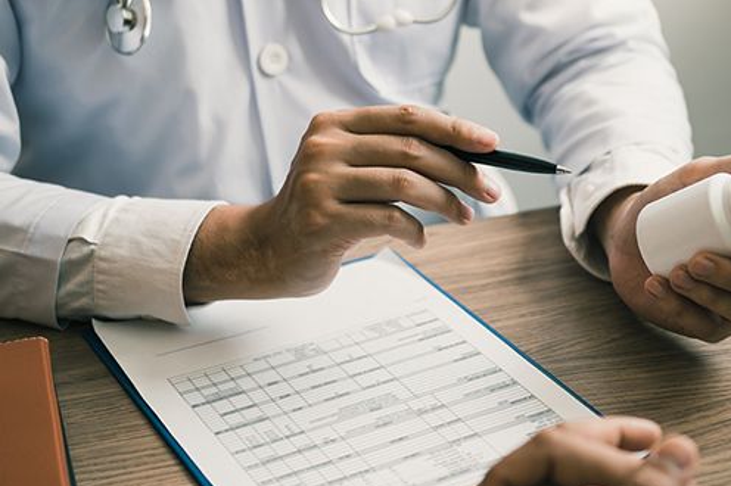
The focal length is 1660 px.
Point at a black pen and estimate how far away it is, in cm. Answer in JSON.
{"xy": [510, 161], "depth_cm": 97.1}
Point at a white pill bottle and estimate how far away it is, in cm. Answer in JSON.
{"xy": [716, 217], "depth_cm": 92.3}
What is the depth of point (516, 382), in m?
0.960
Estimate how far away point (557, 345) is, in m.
1.004
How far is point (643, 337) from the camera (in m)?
1.018
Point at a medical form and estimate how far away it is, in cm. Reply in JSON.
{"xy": [338, 405], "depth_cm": 93.8}
